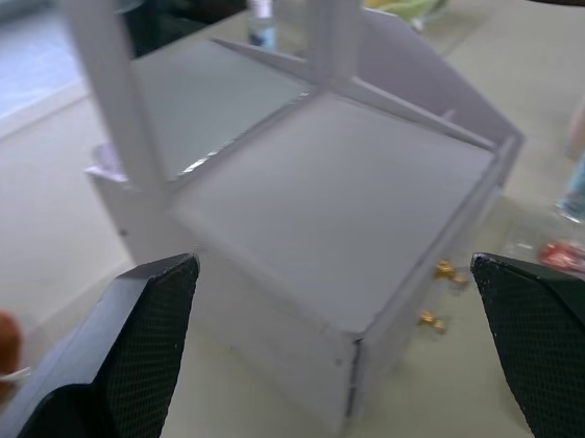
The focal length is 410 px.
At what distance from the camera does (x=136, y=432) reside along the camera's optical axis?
66 millimetres

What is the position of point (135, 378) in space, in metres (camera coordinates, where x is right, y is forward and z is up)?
(-0.025, 0.066, -0.026)

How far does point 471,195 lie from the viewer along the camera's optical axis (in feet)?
0.737

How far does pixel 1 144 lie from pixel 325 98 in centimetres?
42.2

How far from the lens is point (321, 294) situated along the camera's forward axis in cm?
17.7

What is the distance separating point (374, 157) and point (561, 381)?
18.7 centimetres

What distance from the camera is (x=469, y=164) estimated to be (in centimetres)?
23.9

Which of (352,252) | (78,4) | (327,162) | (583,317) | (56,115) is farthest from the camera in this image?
(56,115)

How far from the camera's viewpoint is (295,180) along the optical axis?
0.232 metres

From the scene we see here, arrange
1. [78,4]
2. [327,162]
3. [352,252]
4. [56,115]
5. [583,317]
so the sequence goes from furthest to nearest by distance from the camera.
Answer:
[56,115], [327,162], [352,252], [78,4], [583,317]

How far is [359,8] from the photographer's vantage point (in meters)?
0.257

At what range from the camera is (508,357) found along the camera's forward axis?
8.5cm

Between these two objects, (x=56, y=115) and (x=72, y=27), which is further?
(x=56, y=115)

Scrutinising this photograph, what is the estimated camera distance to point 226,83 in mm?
278

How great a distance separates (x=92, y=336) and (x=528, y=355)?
0.079 m

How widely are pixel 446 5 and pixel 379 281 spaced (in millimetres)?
678

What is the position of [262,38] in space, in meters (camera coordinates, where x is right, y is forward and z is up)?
(-0.044, 0.597, 0.262)

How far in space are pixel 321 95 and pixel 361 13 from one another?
0.058 metres

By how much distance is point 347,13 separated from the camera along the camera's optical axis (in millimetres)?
260

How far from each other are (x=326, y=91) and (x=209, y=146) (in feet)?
0.333

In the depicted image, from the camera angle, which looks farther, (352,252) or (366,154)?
(366,154)

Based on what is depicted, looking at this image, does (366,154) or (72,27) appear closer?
(72,27)

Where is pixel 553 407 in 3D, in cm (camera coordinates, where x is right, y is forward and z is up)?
(4.6, 7.0, -3.3)
